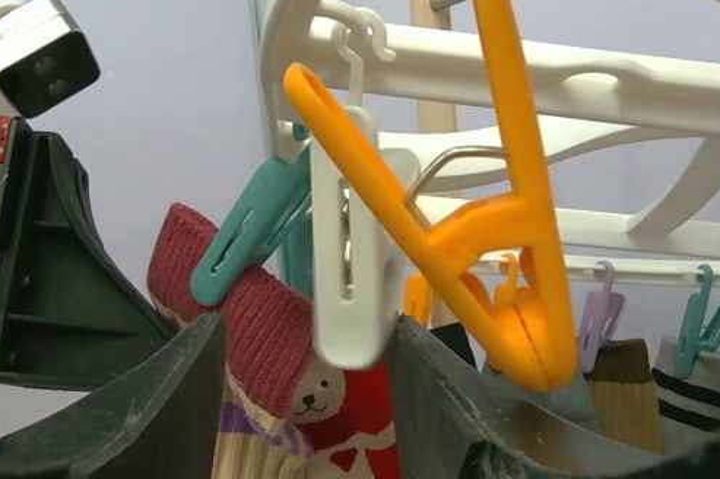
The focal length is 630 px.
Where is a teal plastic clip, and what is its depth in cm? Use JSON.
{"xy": [269, 209], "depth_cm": 20.3}
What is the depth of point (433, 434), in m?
0.10
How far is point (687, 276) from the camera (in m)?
0.33
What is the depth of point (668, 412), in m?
0.34
